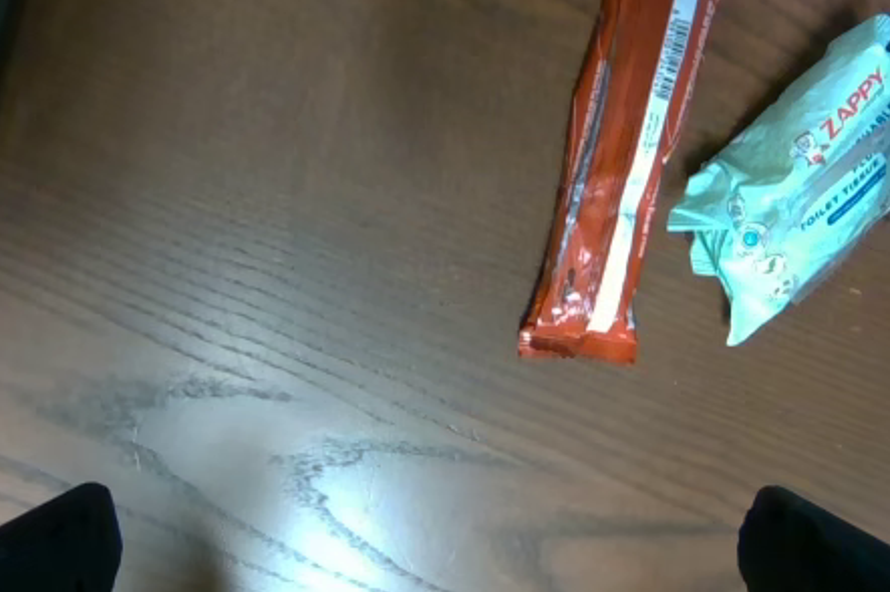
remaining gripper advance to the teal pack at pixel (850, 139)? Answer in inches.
6.9 inches
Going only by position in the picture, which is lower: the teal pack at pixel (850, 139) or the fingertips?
the fingertips
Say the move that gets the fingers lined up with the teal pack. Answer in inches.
right 6.3 inches; up 0.6 inches
